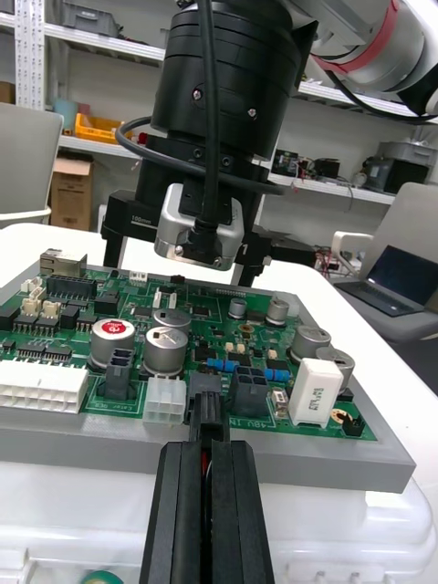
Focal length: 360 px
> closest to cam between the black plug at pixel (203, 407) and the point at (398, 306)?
black plug at pixel (203, 407)
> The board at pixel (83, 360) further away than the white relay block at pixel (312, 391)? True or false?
True.
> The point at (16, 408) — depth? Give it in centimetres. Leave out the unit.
12.0
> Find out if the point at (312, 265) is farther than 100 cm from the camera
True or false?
True.
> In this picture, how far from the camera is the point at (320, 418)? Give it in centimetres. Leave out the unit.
13.2
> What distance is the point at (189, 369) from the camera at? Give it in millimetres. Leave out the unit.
162
